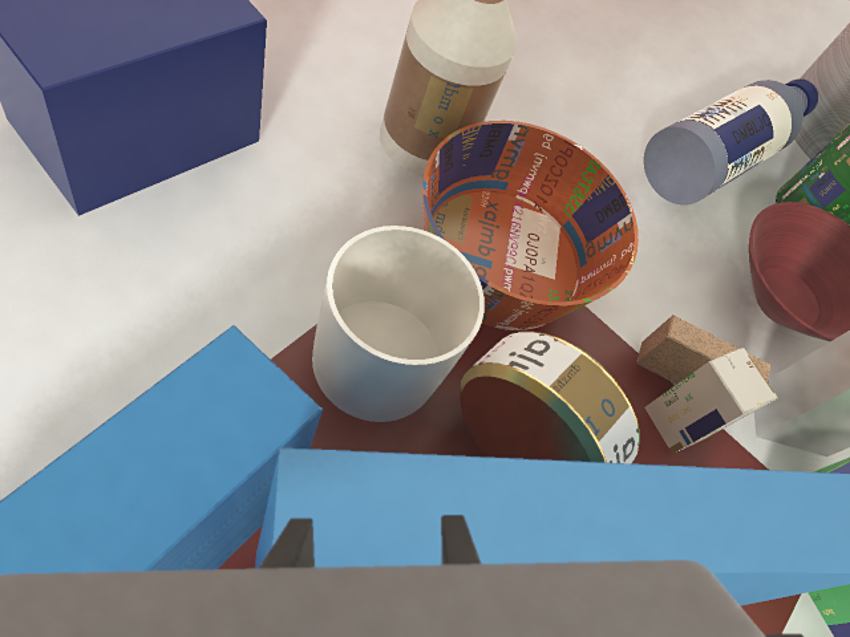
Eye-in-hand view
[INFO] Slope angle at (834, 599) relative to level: 90 deg
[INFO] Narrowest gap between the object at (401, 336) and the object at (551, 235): 0.011 m
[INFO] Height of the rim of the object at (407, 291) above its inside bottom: 0.065 m
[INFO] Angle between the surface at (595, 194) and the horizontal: 76 deg
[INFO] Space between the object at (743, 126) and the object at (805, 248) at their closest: 0.033 m
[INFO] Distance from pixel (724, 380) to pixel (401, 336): 0.166 m
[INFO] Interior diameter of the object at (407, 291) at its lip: 0.068 m
